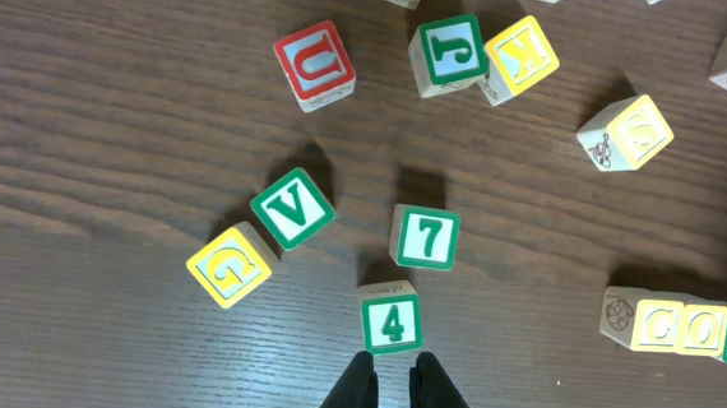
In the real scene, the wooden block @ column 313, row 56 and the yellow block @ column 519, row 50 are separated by 4 inches, point to point.
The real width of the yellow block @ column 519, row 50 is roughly 1 inch.
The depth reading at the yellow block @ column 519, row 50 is 8 inches.
